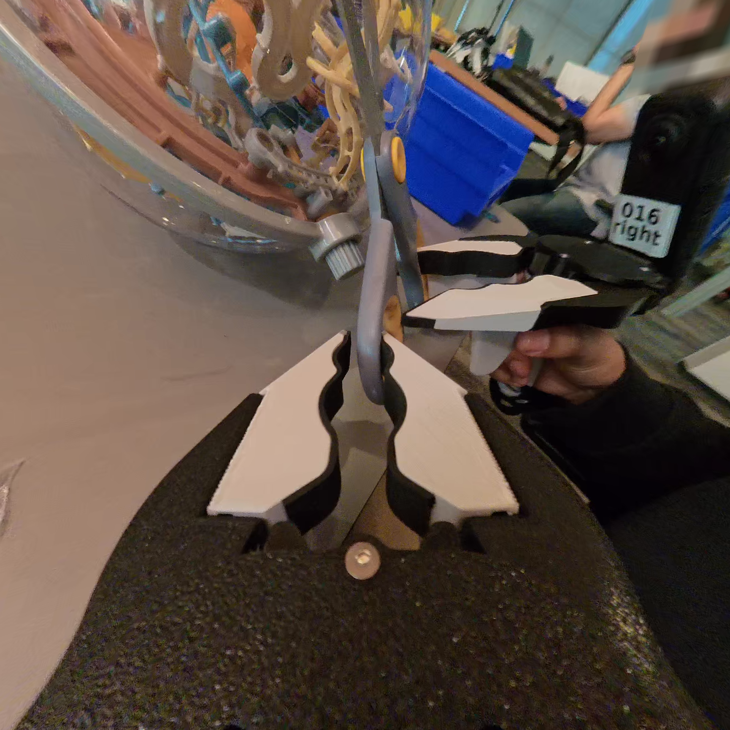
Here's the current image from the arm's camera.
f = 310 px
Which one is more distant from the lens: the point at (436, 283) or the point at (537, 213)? My answer is the point at (537, 213).
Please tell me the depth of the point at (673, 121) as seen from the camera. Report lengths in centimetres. Around 14.7 centimeters.
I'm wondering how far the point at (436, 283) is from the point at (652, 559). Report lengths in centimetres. Estimated: 21.3 centimeters.
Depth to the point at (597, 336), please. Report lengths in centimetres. 19.9 centimeters, roughly.
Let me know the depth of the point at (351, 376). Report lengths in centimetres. 19.9 centimeters, roughly.
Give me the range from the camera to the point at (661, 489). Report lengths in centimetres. That's 25.7 centimeters.
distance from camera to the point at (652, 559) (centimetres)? 18.1 centimeters from the camera.
